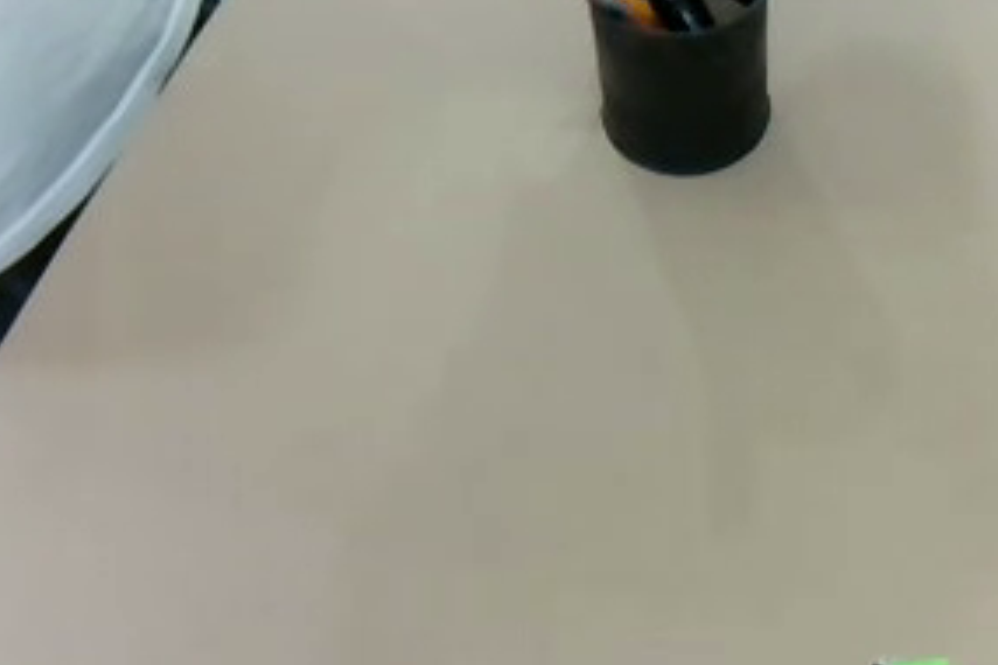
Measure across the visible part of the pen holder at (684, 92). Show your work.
Actual size ≈ 7.3 cm
Edge pixels: (596, 34), (764, 38)
Apparent size = √((764 − 596)² + (38 − 34)²) = 168 px
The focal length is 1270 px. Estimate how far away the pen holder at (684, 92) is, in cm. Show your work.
Distance = focal length × actual size ÷ apparent size = 1270 × 7.3 ÷ 168 = 55.2 cm
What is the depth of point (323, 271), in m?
0.600
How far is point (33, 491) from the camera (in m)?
0.570
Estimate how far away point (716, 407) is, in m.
0.536
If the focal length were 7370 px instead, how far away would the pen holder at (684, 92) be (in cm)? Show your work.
Distance = focal length × actual size ÷ apparent size = 7370 × 7.3 ÷ 168 = 320.2 cm
